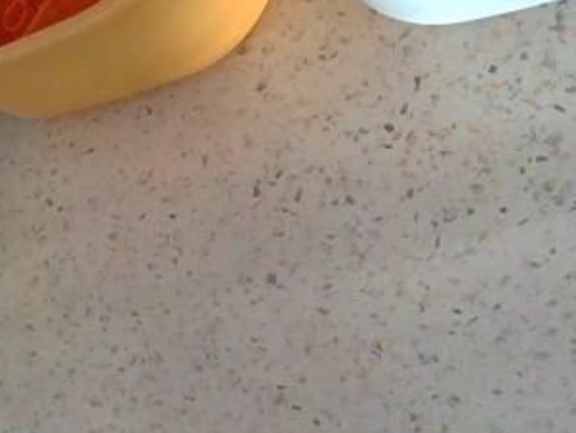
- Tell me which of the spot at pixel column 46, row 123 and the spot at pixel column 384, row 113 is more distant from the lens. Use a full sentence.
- Between the spot at pixel column 46, row 123 and the spot at pixel column 384, row 113, the object deeper in the scene is the spot at pixel column 46, row 123.
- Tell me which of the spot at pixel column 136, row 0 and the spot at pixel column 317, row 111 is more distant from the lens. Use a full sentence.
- Between the spot at pixel column 136, row 0 and the spot at pixel column 317, row 111, the object deeper in the scene is the spot at pixel column 317, row 111.
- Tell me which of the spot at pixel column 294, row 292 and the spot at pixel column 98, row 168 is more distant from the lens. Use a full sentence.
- Between the spot at pixel column 294, row 292 and the spot at pixel column 98, row 168, the object deeper in the scene is the spot at pixel column 98, row 168.
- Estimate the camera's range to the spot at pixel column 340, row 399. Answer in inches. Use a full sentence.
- The camera is separated from the spot at pixel column 340, row 399 by 8.7 inches.
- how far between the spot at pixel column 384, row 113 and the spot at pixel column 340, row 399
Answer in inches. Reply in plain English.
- Straight-line distance, the spot at pixel column 384, row 113 to the spot at pixel column 340, row 399: 3.5 inches.
